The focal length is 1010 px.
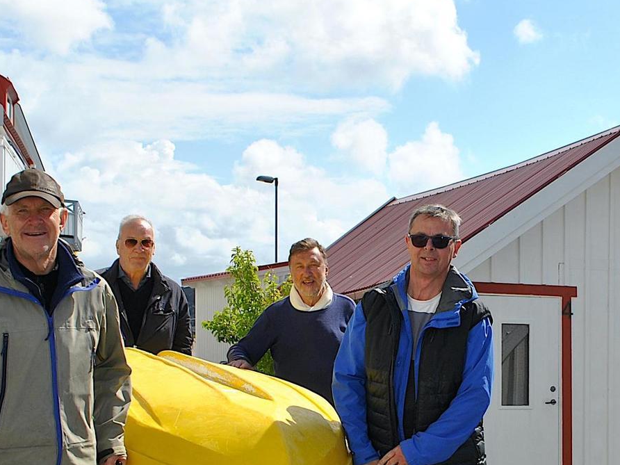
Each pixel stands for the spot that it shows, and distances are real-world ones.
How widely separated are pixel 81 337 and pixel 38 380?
238 mm

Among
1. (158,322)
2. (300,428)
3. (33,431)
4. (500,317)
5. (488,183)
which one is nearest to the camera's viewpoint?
(33,431)

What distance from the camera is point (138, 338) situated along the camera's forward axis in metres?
5.41

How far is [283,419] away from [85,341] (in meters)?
0.91

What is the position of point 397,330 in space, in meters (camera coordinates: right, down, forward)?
(0.35, 0.40, 4.05)

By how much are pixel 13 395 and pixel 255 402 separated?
3.83 feet

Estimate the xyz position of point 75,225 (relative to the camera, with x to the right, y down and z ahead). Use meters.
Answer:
(-5.62, -0.14, 25.00)

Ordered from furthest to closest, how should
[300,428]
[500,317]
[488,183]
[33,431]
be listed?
[488,183] → [500,317] → [300,428] → [33,431]

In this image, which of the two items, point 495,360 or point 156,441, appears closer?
point 156,441

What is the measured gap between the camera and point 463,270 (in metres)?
9.39

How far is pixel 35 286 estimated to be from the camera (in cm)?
365

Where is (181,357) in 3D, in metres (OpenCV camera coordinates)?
(-0.63, 0.62, 5.05)

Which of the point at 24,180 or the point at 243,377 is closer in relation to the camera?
the point at 24,180

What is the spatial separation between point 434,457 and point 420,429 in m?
0.15

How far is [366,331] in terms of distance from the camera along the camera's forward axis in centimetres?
411

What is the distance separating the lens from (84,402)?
3719 mm

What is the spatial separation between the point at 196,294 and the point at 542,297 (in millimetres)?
21701

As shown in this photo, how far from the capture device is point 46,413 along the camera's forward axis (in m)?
3.54

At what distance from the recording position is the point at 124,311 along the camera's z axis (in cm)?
542

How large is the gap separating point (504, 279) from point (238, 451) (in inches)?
249

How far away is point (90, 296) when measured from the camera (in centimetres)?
380

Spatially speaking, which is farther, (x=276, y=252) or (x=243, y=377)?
(x=276, y=252)

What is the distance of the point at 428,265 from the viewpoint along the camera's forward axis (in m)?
4.05
